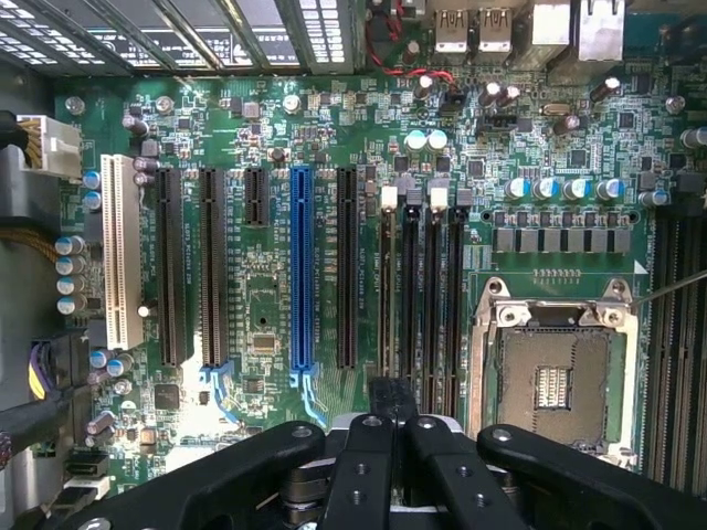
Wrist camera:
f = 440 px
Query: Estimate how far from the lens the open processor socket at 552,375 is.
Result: about 20 cm
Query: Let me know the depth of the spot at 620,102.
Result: about 19 cm
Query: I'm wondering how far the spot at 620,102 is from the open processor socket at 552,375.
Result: about 13 cm
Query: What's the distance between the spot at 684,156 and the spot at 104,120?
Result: about 26 cm
